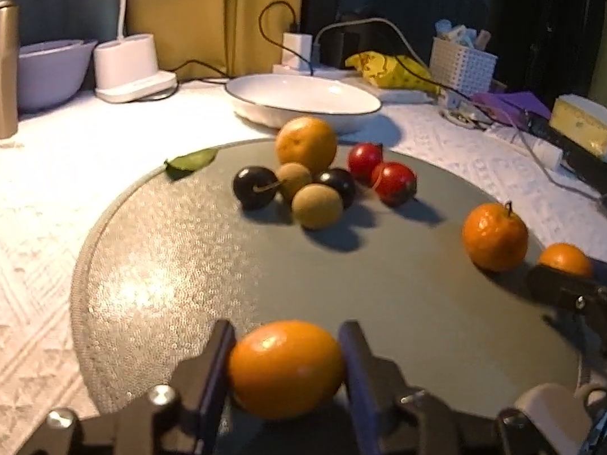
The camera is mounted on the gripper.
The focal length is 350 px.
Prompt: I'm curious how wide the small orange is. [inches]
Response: 1.3

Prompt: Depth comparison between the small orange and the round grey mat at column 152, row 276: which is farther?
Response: round grey mat

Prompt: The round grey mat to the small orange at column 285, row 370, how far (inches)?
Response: 3.7

